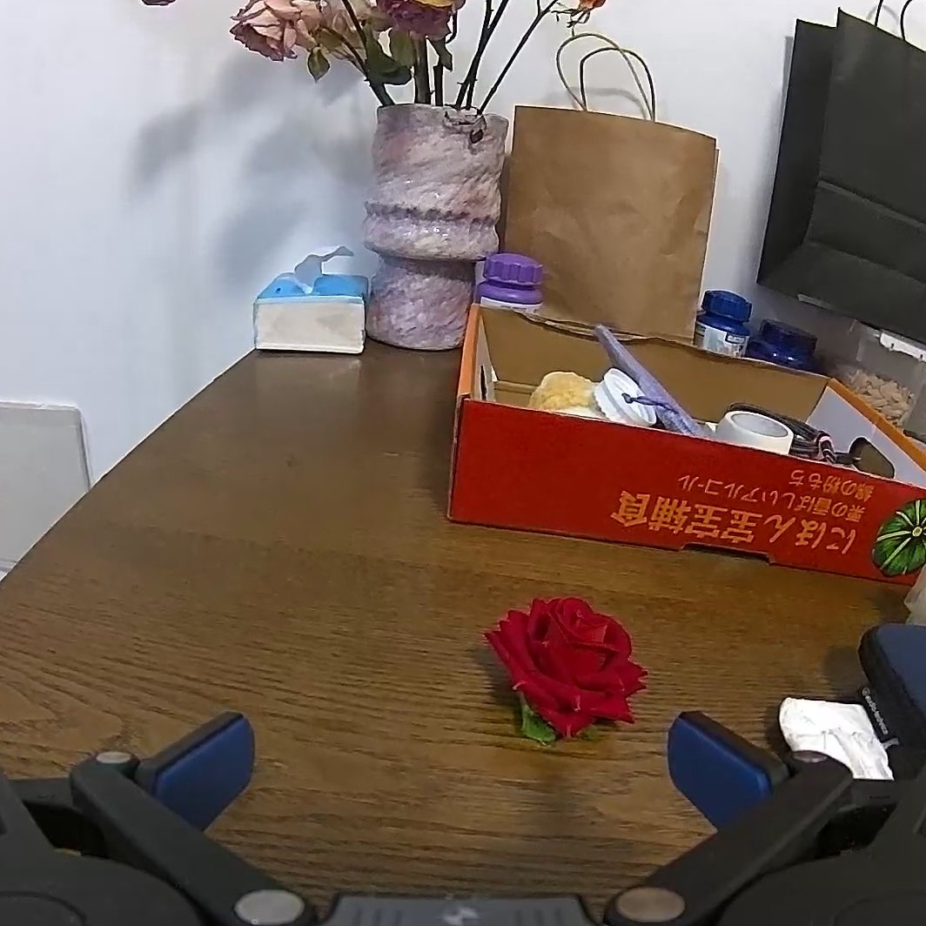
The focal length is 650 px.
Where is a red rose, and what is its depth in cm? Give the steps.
Pixel: (565, 654)
Opposite edges: (535, 600), (605, 719)
Size in pixels = √((605 - 535)² + (719 - 600)²) = 138 px
Physical size ≈ 5.2 cm
Distance = focal length · physical size / size in pixels = 650 · 5.2 / 138 = 24.5 cm
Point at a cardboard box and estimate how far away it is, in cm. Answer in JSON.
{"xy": [526, 470], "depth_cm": 32.2}
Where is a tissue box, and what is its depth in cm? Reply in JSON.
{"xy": [294, 317], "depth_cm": 54.4}
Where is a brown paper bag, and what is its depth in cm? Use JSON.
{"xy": [608, 199], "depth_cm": 54.0}
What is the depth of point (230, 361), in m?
0.742
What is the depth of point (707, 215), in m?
0.551
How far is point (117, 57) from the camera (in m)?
0.519
